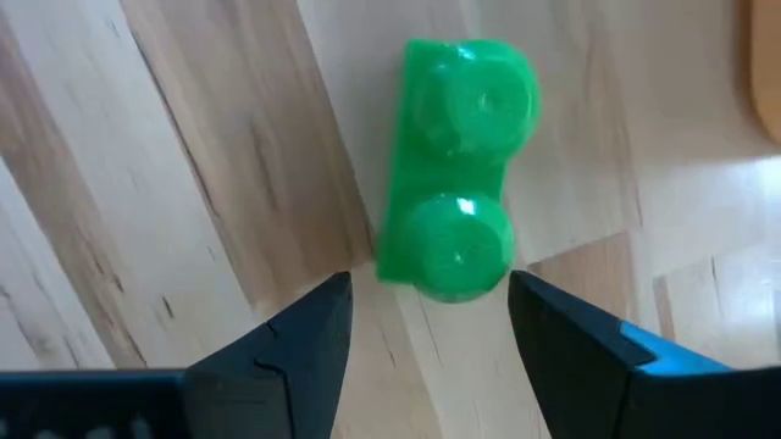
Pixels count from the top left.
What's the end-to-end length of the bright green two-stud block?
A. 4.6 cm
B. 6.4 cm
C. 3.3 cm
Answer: B
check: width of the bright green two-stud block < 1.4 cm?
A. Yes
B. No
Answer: B
